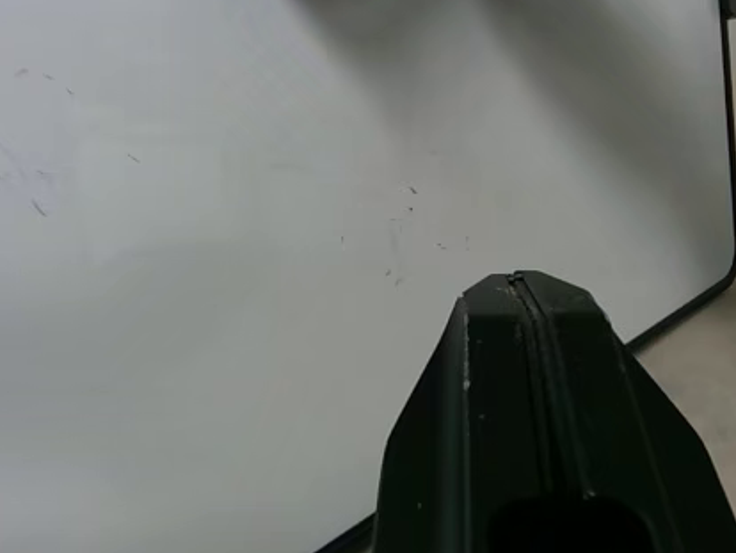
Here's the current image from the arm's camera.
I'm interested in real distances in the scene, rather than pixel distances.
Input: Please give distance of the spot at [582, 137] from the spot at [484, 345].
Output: Approximately 13.5 centimeters.
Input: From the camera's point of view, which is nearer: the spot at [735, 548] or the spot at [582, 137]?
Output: The spot at [735, 548].
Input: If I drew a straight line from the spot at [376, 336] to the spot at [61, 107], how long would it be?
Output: Approximately 7.8 centimeters.
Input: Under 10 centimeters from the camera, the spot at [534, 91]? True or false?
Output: False.
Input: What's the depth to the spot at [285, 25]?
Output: Approximately 13.1 centimeters.
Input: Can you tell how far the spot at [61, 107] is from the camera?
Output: Approximately 11.2 centimeters.
